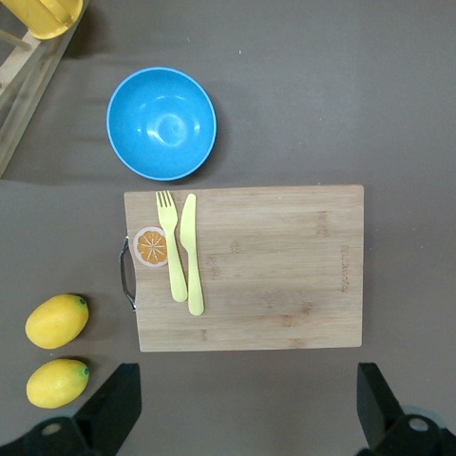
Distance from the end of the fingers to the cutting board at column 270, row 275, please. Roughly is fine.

About 360mm

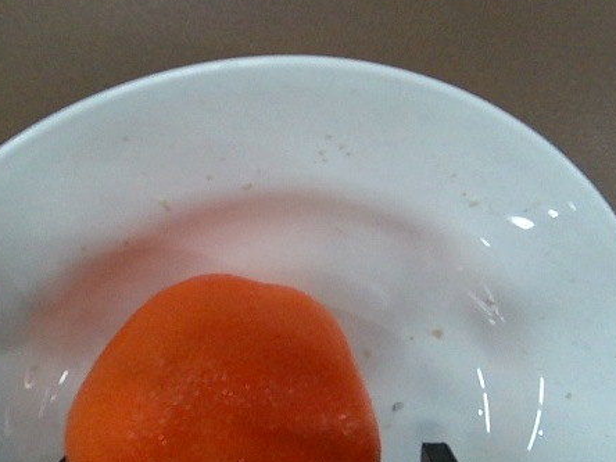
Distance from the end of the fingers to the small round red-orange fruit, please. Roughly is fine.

About 61mm

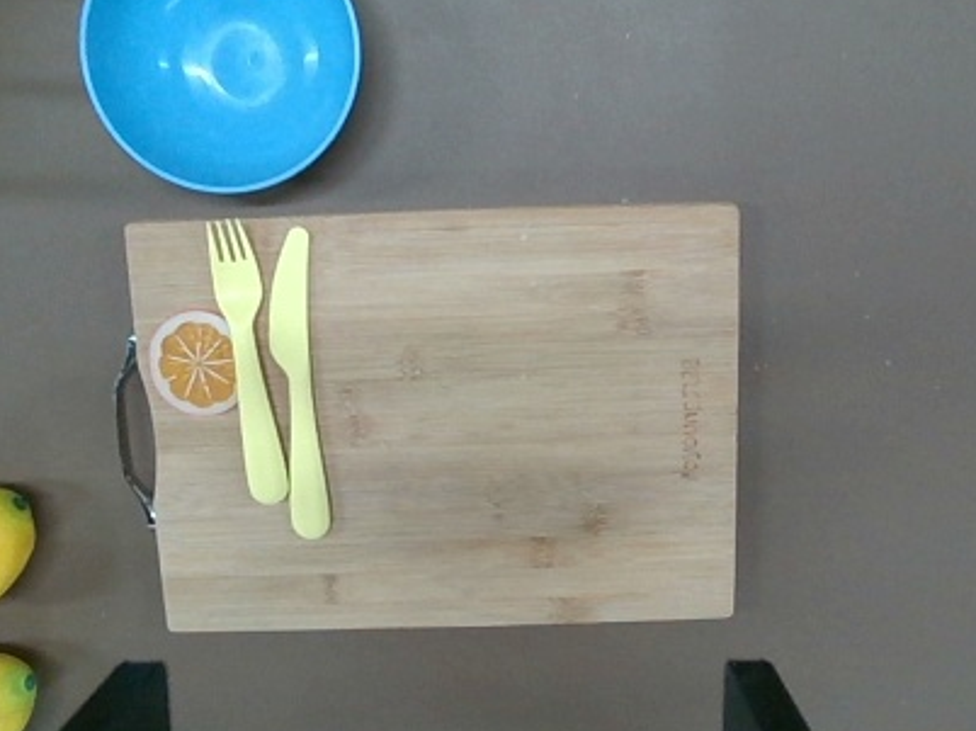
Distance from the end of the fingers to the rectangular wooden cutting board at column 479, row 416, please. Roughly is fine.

About 357mm

